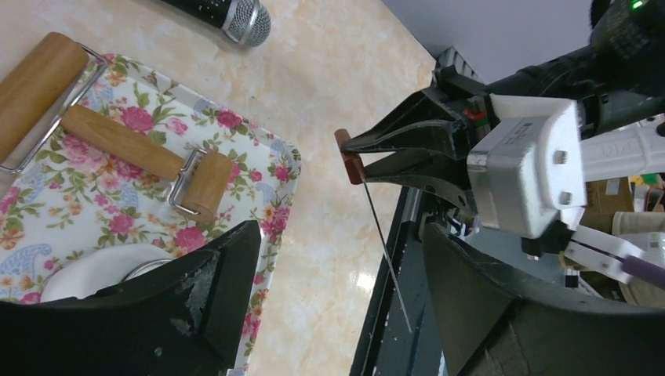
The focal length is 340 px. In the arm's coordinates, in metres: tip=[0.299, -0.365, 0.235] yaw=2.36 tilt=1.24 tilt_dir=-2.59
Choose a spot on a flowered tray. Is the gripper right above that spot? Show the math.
Flowered tray: pixel (84, 205)
Going straight down, the gripper lands at: (207, 263)
Offset right in the image ≈ -0.104 m
Offset up in the image ≈ 0.041 m
Image right, in the arm's axes = (cos(yaw), sin(yaw)) = (cos(2.36), sin(2.36)) = (-0.710, 0.704)
Image up, in the arm's axes = (-sin(yaw), cos(yaw)) = (-0.704, -0.710)
Move = offset right × image right + offset up × image up = -0.104 × (-0.710, 0.704) + 0.041 × (-0.704, -0.710) = (0.045, -0.102) m
New position = tip + move = (0.299, -0.365) + (0.045, -0.102) = (0.344, -0.467) m
Distance to move = √(0.045² + (-0.102)²) = 0.111 m
Lined up (within 0.02 m)? 0.111 ≥ 0.02, so no
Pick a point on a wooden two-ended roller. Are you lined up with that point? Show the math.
Wooden two-ended roller: pixel (38, 81)
Going straight down, the gripper lands at: (207, 263)
Offset right in the image ≈ -0.145 m
Offset up in the image ≈ 0.121 m
Image right, in the arm's axes = (cos(yaw), sin(yaw)) = (cos(2.36), sin(2.36)) = (-0.710, 0.704)
Image up, in the arm's axes = (-sin(yaw), cos(yaw)) = (-0.704, -0.710)
Move = offset right × image right + offset up × image up = -0.145 × (-0.710, 0.704) + 0.121 × (-0.704, -0.710) = (0.018, -0.188) m
New position = tip + move = (0.299, -0.365) + (0.018, -0.188) = (0.317, -0.553) m
Distance to move = √(0.018² + (-0.188)²) = 0.189 m
Lined up (within 0.02 m)? 0.189 ≥ 0.02, so no
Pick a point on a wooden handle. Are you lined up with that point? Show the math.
Wooden handle: pixel (104, 133)
Going straight down, the gripper lands at: (207, 263)
Offset right in the image ≈ -0.099 m
Offset up in the image ≈ 0.092 m
Image right, in the arm's axes = (cos(yaw), sin(yaw)) = (cos(2.36), sin(2.36)) = (-0.710, 0.704)
Image up, in the arm's axes = (-sin(yaw), cos(yaw)) = (-0.704, -0.710)
Move = offset right × image right + offset up × image up = -0.099 × (-0.710, 0.704) + 0.092 × (-0.704, -0.710) = (0.006, -0.135) m
New position = tip + move = (0.299, -0.365) + (0.006, -0.135) = (0.305, -0.500) m
Distance to move = √(0.006² + (-0.135)²) = 0.135 m
Lined up (within 0.02 m)? 0.135 ≥ 0.02, so no
